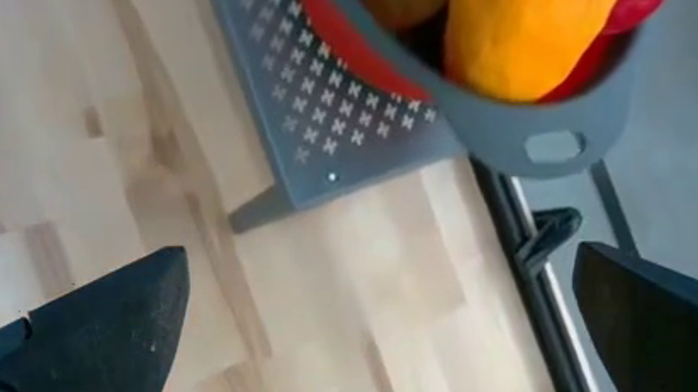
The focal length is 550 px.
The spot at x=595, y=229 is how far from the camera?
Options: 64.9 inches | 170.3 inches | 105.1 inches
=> 64.9 inches
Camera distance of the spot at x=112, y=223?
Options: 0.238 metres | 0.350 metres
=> 0.350 metres
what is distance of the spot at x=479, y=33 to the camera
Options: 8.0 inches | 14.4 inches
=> 8.0 inches
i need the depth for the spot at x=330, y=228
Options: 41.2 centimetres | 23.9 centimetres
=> 41.2 centimetres
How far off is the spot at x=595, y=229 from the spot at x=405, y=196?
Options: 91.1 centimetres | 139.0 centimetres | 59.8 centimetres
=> 139.0 centimetres
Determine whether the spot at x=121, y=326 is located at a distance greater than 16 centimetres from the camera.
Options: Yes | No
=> No
